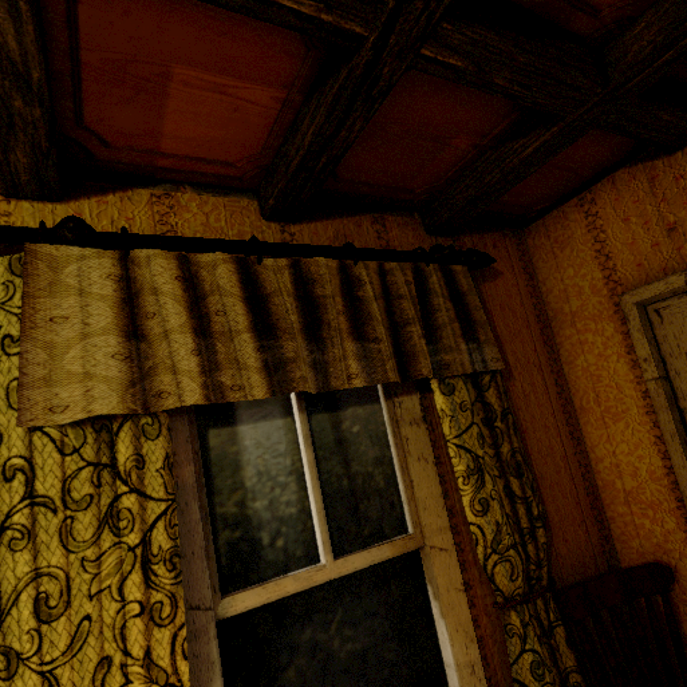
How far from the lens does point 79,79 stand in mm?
1150

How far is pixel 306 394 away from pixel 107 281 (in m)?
0.80

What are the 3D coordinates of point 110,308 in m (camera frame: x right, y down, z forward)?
(-0.64, -0.09, 1.15)

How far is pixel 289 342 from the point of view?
4.50 feet

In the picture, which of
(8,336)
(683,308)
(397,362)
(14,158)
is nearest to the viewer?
(8,336)

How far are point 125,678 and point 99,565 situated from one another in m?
0.27

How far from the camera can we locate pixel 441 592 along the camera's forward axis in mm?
1624

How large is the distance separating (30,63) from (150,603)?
4.22 ft

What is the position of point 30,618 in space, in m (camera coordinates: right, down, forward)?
(-0.72, 0.63, 0.90)

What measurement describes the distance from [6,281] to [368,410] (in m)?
1.29

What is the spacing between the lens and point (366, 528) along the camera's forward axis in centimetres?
162

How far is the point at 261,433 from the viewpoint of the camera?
5.04 ft

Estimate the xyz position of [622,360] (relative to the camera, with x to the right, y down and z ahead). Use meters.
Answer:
(1.35, 0.10, 2.16)

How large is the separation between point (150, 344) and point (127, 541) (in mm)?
525

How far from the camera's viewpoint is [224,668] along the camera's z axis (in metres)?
1.24

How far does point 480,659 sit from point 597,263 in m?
1.90

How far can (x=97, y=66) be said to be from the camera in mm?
1128

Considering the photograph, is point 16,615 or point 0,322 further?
point 0,322

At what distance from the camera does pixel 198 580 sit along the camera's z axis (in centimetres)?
123

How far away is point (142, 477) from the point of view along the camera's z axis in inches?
43.1

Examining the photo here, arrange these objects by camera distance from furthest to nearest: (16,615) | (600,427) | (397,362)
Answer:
(600,427) → (397,362) → (16,615)

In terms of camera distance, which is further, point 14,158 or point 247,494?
point 247,494

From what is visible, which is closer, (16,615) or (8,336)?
(16,615)
